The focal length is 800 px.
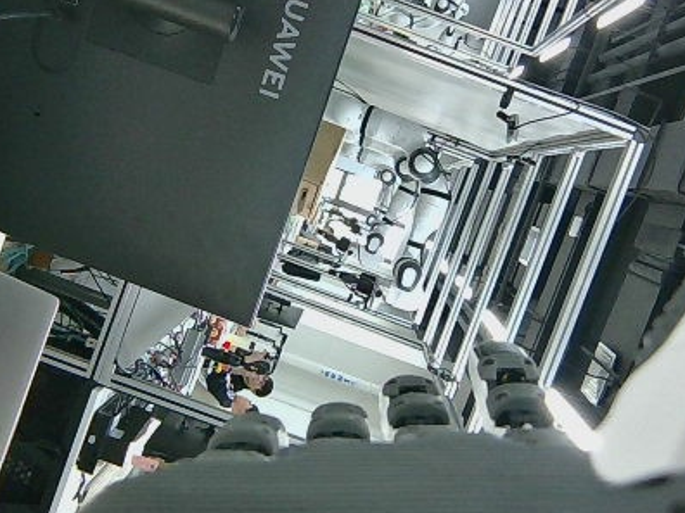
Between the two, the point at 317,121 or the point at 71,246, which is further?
the point at 71,246

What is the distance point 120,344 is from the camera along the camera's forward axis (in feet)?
7.240

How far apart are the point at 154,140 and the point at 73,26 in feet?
0.399

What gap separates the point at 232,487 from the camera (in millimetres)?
110

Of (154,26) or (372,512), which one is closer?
(372,512)

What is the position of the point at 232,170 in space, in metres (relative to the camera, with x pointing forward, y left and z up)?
(0.715, 0.098, 0.077)

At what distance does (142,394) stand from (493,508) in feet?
7.321

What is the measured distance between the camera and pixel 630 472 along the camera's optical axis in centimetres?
10.1

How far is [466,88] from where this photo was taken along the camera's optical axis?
7.817ft

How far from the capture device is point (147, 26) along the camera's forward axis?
0.689m

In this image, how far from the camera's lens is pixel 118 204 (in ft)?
2.422

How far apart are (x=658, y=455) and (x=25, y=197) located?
74.0 centimetres

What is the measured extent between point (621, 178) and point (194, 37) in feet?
5.647

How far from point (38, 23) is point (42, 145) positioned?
4.32 inches

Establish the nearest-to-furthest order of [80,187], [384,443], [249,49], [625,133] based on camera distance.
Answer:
1. [384,443]
2. [249,49]
3. [80,187]
4. [625,133]

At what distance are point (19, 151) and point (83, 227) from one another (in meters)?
0.091

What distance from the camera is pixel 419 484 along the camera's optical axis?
4.61 inches

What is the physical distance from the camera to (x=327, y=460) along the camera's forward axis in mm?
116

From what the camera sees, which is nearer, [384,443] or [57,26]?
[384,443]

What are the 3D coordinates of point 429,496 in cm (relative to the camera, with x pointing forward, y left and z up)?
(11.7, -1.3, -3.4)

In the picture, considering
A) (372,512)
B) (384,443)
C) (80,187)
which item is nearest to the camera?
(372,512)

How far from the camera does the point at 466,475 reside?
12.3 cm

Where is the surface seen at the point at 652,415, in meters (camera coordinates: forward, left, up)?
(0.100, -0.039, -0.020)
